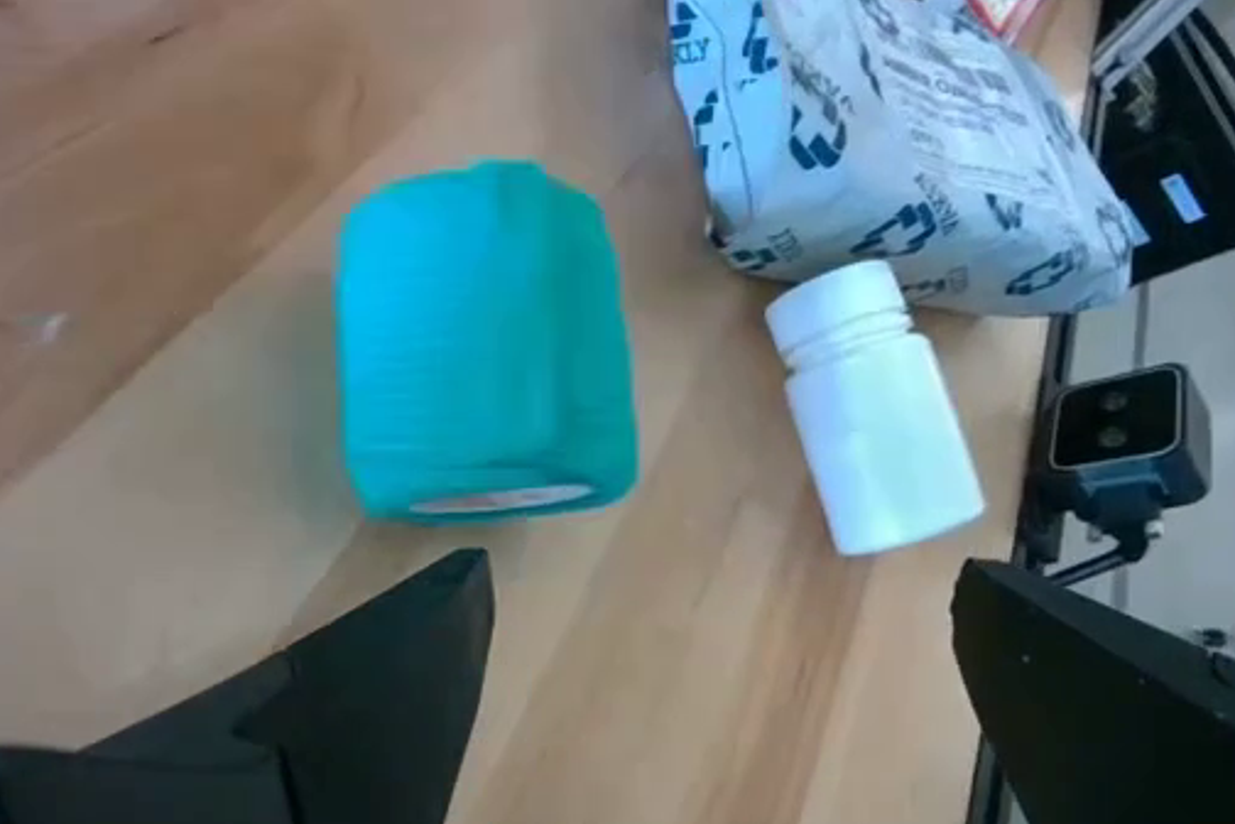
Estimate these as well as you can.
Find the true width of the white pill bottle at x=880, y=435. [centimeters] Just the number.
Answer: 3.9
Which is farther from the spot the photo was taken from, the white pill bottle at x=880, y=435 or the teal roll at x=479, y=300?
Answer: white pill bottle
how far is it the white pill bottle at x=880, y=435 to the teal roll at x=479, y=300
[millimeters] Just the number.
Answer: 117
